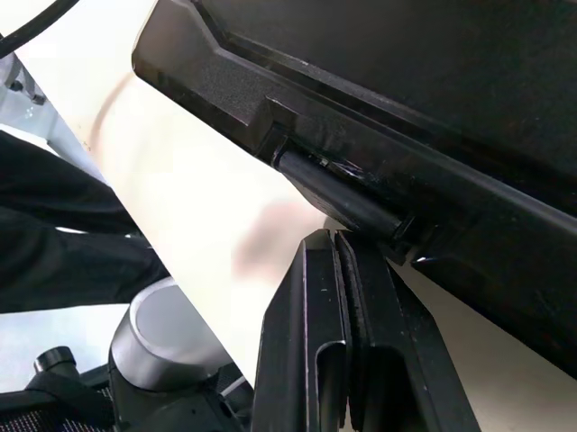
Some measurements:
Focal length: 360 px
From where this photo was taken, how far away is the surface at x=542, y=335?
It's 6.1 cm away.
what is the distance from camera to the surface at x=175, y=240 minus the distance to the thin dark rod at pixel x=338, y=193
6.4 cm more distance.
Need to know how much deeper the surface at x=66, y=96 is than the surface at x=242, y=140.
About 11.4 cm.
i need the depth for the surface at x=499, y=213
Around 5.7 cm.
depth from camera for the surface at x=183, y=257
It's roughly 13.4 cm from the lens.
